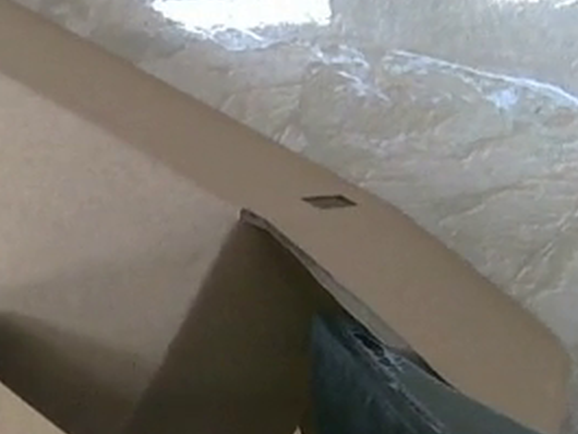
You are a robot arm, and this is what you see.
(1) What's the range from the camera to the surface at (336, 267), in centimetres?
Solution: 14.4 centimetres
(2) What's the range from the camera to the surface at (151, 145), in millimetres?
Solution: 149 millimetres
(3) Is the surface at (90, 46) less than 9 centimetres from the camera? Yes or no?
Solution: no
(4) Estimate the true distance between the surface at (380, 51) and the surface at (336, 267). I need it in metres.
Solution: 0.085 metres
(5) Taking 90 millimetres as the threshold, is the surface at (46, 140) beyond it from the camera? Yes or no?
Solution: yes
